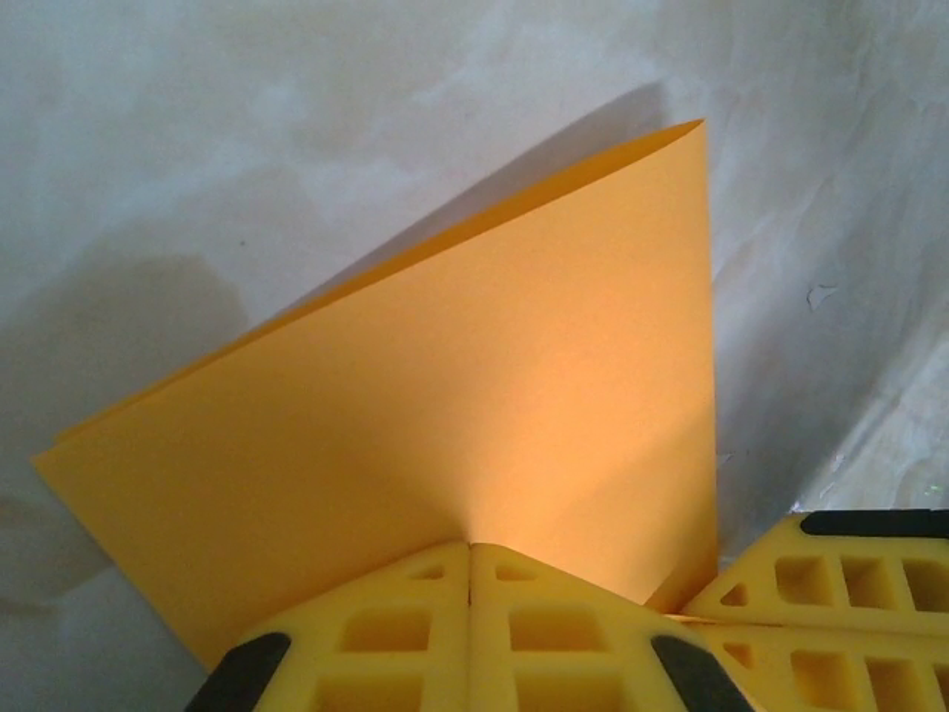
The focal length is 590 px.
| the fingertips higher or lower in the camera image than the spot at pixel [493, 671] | higher |
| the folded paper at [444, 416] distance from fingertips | 3 cm |
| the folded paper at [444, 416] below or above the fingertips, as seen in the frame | above |
